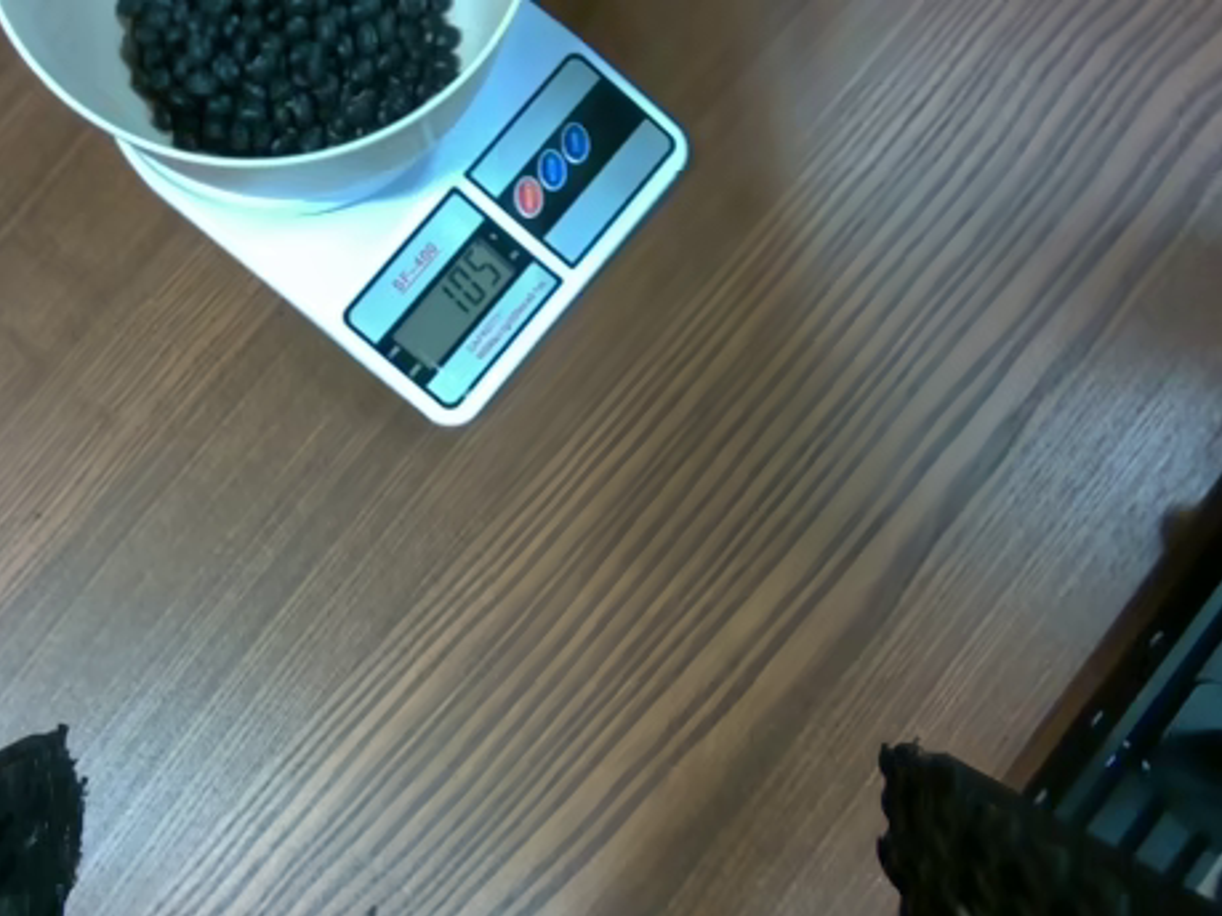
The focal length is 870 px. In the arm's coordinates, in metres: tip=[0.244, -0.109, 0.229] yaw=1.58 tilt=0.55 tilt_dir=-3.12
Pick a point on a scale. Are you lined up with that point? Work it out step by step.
Scale: pixel (435, 270)
Where the gripper would land: (503, 629)
Error right in the image ≈ -0.027 m
Error up in the image ≈ 0.135 m
Image right, in the arm's axes = (cos(yaw), sin(yaw)) = (cos(1.58), sin(1.58)) = (-0.009, 1.000)
Image up, in the arm's axes = (-sin(yaw), cos(yaw)) = (-1.000, -0.009)
Move = error right × image right + error up × image up = -0.027 × (-0.009, 1.000) + 0.135 × (-1.000, -0.009) = (-0.135, -0.028) m
Target = tip + move = (0.244, -0.109) + (-0.135, -0.028) = (0.109, -0.137) m
Distance to move = √((-0.135)² + (-0.028)²) = 0.138 m
Lined up (within 0.02 m)? 0.138 ≥ 0.02, so no
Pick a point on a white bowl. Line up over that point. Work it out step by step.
White bowl: pixel (81, 43)
Where the gripper would land: (503, 629)
Error right in the image ≈ -0.136 m
Error up in the image ≈ 0.189 m
Image right, in the arm's axes = (cos(yaw), sin(yaw)) = (cos(1.58), sin(1.58)) = (-0.009, 1.000)
Image up, in the arm's axes = (-sin(yaw), cos(yaw)) = (-1.000, -0.009)
Move = error right × image right + error up × image up = -0.136 × (-0.009, 1.000) + 0.189 × (-1.000, -0.009) = (-0.188, -0.138) m
Target = tip + move = (0.244, -0.109) + (-0.188, -0.138) = (0.056, -0.247) m
Distance to move = √((-0.188)² + (-0.138)²) = 0.233 m
Lined up before moving (within 0.02 m)? 0.233 ≥ 0.02, so no
